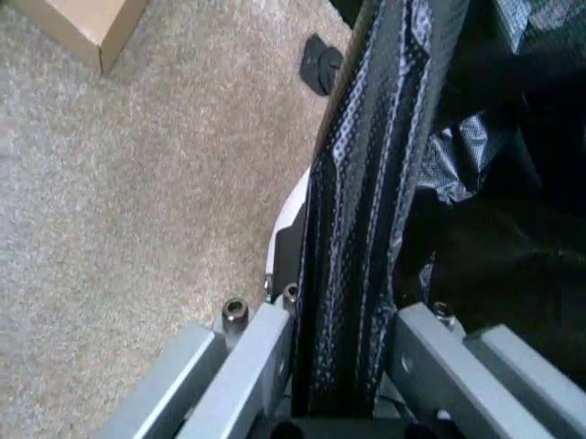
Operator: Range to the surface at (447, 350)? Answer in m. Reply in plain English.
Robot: The camera is separated from the surface at (447, 350) by 0.071 m.
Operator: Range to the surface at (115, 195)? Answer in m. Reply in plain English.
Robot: The camera is separated from the surface at (115, 195) by 0.296 m.
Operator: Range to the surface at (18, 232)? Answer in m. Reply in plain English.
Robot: The camera is separated from the surface at (18, 232) by 0.257 m.
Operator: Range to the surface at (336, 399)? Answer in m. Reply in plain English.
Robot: The camera is separated from the surface at (336, 399) by 0.085 m.
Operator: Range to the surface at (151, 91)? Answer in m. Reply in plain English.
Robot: The camera is separated from the surface at (151, 91) by 0.315 m.
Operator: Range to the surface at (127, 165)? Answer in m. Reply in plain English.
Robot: The camera is separated from the surface at (127, 165) by 0.302 m.
